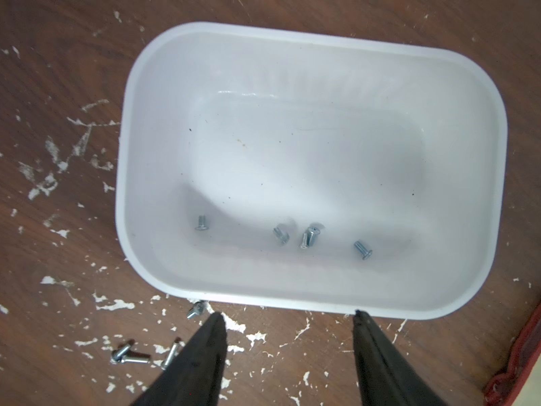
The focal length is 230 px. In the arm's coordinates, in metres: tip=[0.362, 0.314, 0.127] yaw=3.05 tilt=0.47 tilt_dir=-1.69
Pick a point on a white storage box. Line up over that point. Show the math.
White storage box: pixel (311, 305)
Going straight down, the gripper lands at: (286, 257)
Error right in the picture ≈ 0.016 m
Error up in the picture ≈ -0.014 m
Picture right, in the arm's axes = (cos(yaw), sin(yaw)) = (cos(3.05), sin(3.05)) = (-0.996, 0.091)
Picture up, in the arm's axes = (-sin(yaw), cos(yaw)) = (-0.091, -0.996)
Move = error right × picture right + error up × picture up = 0.016 × (-0.996, 0.091) + (-0.014) × (-0.091, -0.996) = (-0.015, 0.015) m
New position = tip + move = (0.362, 0.314) + (-0.015, 0.015) = (0.347, 0.329) m
Distance to move = √((-0.015)² + 0.015²) = 0.021 m
Lined up to begin with (within 0.02 m)? 0.021 ≥ 0.02, so no
